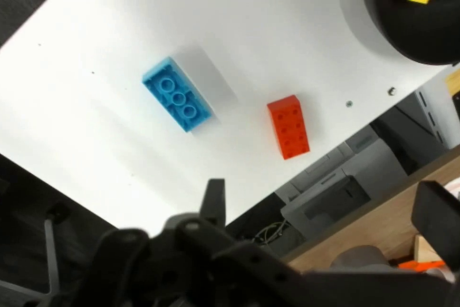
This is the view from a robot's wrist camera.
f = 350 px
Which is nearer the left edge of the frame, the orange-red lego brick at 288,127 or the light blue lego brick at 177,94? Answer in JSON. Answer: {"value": "the light blue lego brick"}
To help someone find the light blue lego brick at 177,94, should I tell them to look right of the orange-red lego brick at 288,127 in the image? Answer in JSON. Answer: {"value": "no"}
